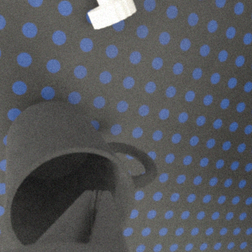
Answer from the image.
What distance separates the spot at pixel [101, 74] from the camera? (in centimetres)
27.4 centimetres

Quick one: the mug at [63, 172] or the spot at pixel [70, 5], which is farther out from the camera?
the mug at [63, 172]

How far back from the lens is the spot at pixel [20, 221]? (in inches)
7.7 inches

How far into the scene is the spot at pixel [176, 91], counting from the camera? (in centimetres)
31.0 centimetres

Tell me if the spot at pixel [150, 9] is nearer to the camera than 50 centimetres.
yep

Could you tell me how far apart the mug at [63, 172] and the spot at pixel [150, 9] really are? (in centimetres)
18.0 centimetres

